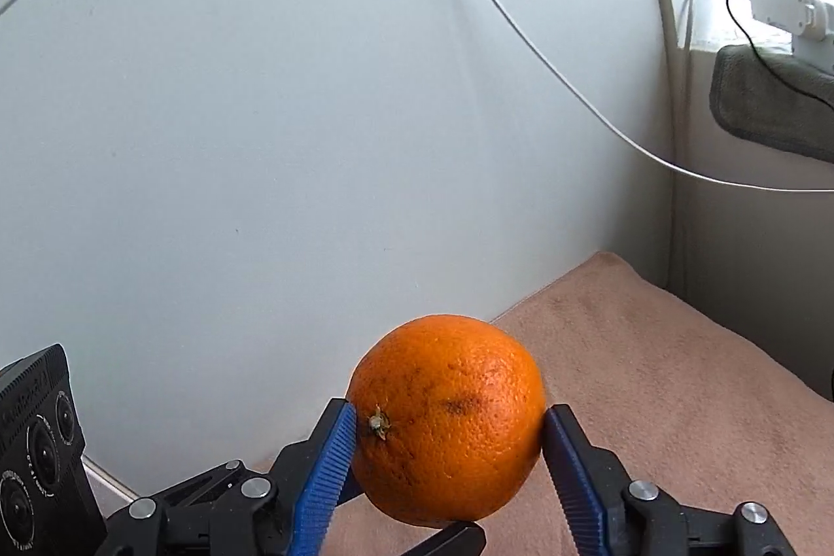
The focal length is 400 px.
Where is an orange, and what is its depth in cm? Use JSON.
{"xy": [447, 396], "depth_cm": 10.8}
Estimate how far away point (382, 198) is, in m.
0.241
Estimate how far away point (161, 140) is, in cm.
15.5
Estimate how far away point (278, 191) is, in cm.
20.5
